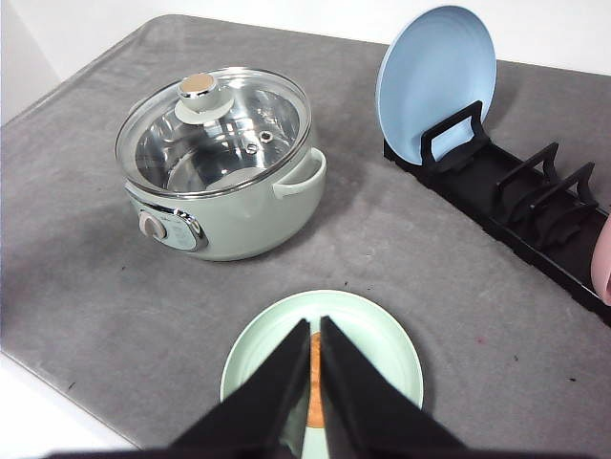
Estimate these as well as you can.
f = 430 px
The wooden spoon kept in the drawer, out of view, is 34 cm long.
- Check: the surface at (589, 246) nearer than 230 mm to camera? Write 1 for yes and 0 for no.
- 0
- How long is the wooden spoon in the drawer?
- 34 cm
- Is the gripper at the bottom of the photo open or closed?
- Slightly open
- How far back from the lens is the green plate located at (373, 343)? (Unit: millimetres) Use a full sentence.
- The green plate located at (373, 343) lies at roughly 459 mm from the camera.
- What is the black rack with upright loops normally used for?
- Holding dishes upright
- Distance from camera to the surface at (75, 35): does it exceed 3000 mm? Write 1 for yes and 0 for no.
- 0
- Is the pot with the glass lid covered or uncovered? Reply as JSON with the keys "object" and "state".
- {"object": "pot", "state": "covered"}
